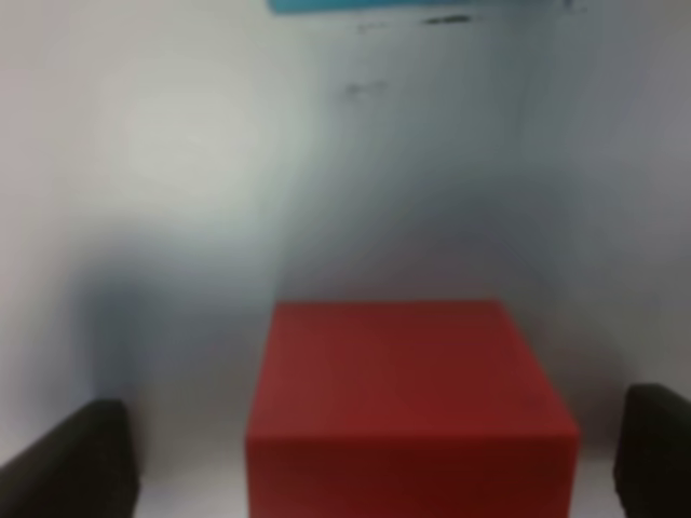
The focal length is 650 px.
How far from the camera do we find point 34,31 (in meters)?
0.105

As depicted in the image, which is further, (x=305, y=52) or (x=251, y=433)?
(x=305, y=52)

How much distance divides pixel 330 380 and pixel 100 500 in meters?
0.044

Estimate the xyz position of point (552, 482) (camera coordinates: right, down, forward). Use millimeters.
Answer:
(27, 28, 84)

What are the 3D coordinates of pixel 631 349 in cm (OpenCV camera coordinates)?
(5.5, 1.6, 12.5)

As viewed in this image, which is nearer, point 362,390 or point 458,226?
point 362,390

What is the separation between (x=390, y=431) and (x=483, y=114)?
0.189 feet

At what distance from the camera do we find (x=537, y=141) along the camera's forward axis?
0.370 feet

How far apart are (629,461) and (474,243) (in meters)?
0.046

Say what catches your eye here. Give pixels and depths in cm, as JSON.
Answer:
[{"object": "red cube", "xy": [410, 406], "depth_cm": 8.7}]

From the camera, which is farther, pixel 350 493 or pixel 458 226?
pixel 458 226

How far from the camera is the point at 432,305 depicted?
0.395ft

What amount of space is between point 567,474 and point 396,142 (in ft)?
0.193

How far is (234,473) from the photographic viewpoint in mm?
131

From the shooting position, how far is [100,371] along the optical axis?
124 millimetres

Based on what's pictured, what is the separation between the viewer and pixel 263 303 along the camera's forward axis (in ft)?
0.395

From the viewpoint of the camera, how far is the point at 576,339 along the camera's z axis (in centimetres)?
12.5

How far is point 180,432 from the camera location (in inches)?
5.03
